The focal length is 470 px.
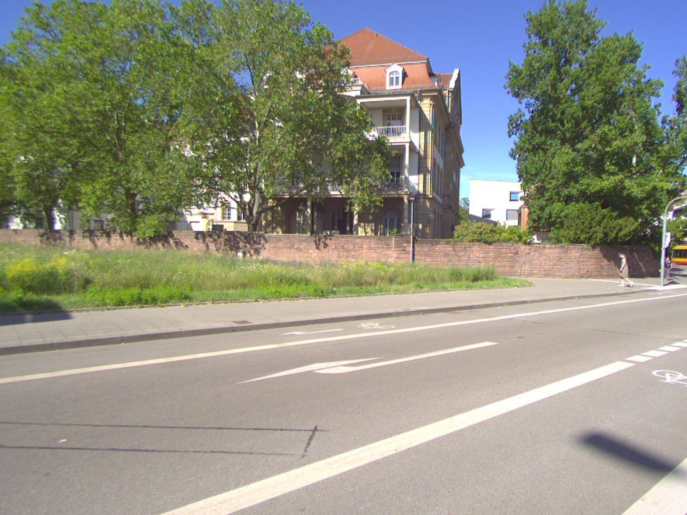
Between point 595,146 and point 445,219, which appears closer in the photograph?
point 595,146

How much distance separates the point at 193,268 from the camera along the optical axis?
15.9 meters

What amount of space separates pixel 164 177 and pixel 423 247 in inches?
663

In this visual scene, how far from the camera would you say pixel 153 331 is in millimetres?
8497

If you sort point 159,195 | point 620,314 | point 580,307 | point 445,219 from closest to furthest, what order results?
1. point 620,314
2. point 580,307
3. point 159,195
4. point 445,219

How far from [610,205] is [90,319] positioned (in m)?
33.2

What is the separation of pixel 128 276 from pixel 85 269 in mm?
1106

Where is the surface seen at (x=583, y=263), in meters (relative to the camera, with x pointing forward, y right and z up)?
(31.13, 16.38, -0.42)

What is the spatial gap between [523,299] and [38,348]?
45.1 feet

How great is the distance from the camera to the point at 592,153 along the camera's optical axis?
3180 cm

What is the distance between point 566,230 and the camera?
103 ft

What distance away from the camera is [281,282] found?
50.0ft

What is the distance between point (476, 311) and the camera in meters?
13.1

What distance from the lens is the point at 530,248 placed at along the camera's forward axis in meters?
30.0

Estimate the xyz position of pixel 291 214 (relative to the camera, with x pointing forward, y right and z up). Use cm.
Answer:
(4635, -508, 408)

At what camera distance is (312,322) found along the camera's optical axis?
34.7ft

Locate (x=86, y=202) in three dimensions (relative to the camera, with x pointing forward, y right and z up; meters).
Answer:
(32.75, -17.48, 3.62)

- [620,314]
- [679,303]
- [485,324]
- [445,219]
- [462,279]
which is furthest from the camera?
[445,219]

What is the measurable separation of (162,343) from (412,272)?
42.1 feet

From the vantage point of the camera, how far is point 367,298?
1437 centimetres

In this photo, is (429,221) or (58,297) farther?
(429,221)

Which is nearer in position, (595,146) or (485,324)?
(485,324)

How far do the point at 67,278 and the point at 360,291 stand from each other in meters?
8.23
